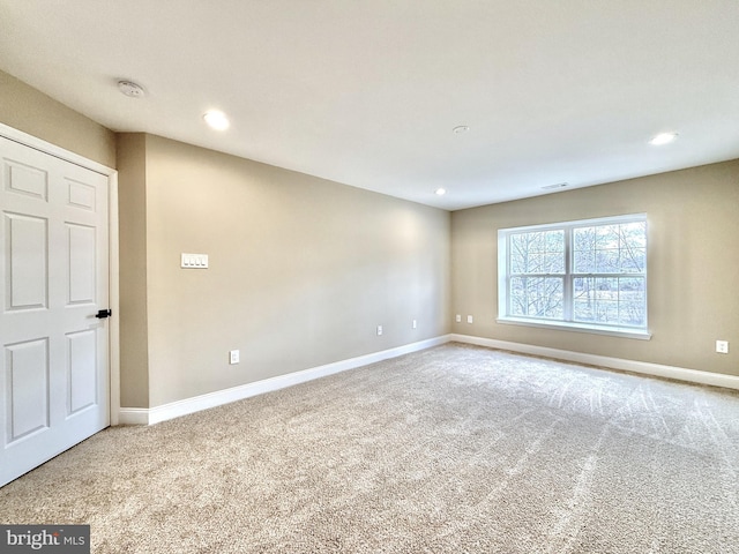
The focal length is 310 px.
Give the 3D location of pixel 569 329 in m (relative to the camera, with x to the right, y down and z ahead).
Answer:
(2.73, 0.72, 4.20)

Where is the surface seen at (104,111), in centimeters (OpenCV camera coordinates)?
(-185, -116, 215)

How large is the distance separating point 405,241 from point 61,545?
417 centimetres

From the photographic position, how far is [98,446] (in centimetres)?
213

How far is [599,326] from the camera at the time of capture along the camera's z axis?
4.10 metres

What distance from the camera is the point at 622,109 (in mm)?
2139

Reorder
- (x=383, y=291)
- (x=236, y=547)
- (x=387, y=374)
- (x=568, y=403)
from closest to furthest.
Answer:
(x=236, y=547), (x=568, y=403), (x=387, y=374), (x=383, y=291)

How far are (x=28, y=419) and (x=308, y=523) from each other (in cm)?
186

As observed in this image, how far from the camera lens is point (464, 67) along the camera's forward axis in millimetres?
1717

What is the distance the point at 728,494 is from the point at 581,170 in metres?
2.95

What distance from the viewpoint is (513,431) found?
2316mm

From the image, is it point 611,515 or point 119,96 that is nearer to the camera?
point 611,515

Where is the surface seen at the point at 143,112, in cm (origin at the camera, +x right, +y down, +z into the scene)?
(-159, -116, 217)

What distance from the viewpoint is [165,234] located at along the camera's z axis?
2.55m

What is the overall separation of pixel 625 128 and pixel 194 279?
376cm

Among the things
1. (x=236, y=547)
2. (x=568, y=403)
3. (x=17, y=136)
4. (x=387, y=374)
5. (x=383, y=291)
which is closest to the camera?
(x=236, y=547)

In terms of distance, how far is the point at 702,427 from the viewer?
2.34 m

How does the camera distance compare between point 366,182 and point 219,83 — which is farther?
point 366,182

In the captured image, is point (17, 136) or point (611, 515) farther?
point (17, 136)

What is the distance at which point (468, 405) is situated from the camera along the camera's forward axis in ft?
9.09

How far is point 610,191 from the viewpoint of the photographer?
3863 mm

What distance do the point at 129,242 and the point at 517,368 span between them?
4.23m

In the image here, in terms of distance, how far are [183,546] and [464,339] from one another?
467 cm
